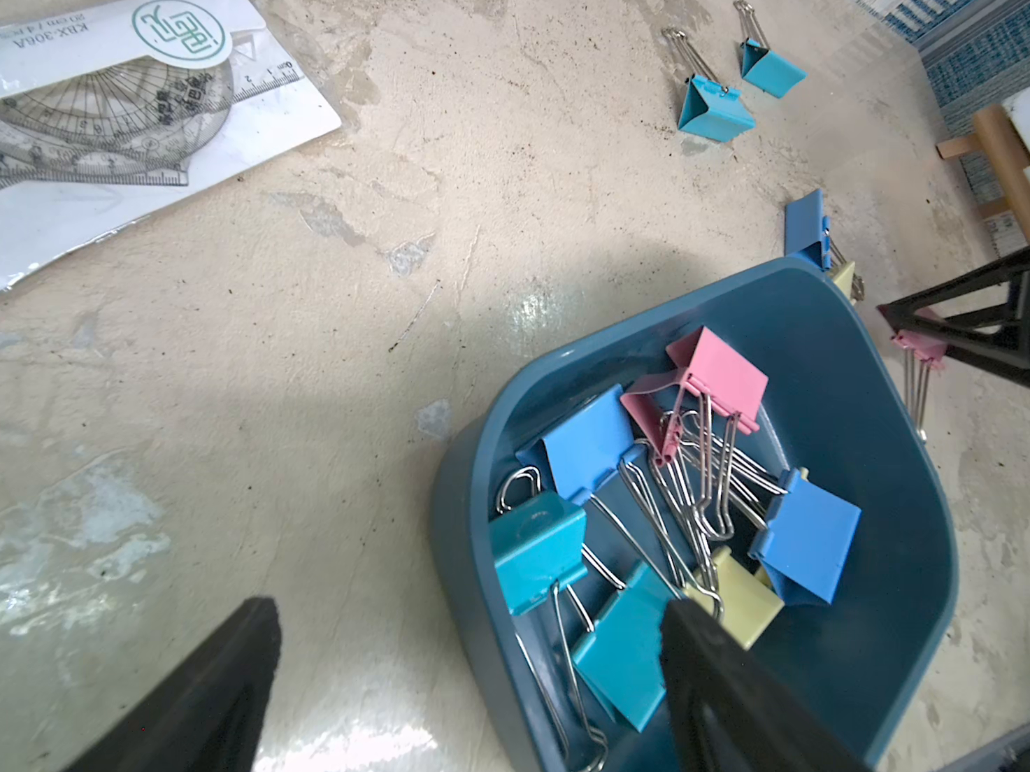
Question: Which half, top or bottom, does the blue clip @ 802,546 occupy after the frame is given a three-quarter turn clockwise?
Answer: top

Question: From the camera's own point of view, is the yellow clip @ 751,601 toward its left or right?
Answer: right

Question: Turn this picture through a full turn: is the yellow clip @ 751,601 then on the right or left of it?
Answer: right

